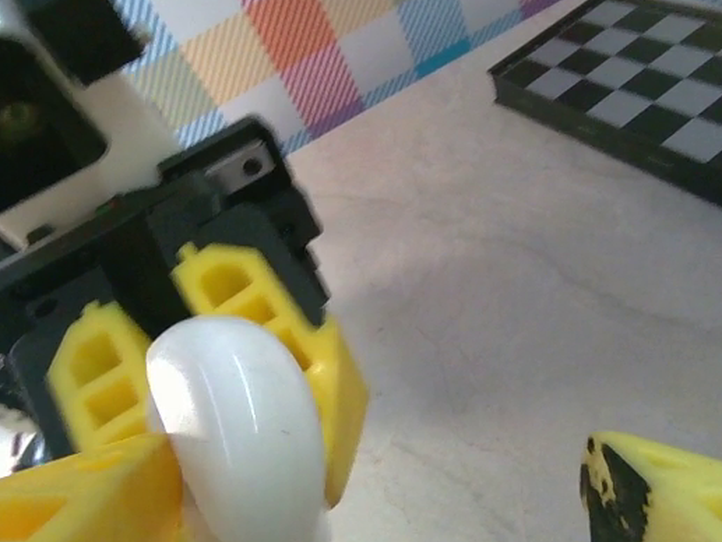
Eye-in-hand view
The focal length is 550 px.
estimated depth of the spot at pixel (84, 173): 147 millimetres
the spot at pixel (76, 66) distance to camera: 115 millimetres
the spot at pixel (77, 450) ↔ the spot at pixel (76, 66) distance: 80 millimetres
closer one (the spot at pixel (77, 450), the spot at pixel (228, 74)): the spot at pixel (77, 450)
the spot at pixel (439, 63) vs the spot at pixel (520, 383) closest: the spot at pixel (520, 383)
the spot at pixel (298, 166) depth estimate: 675 millimetres
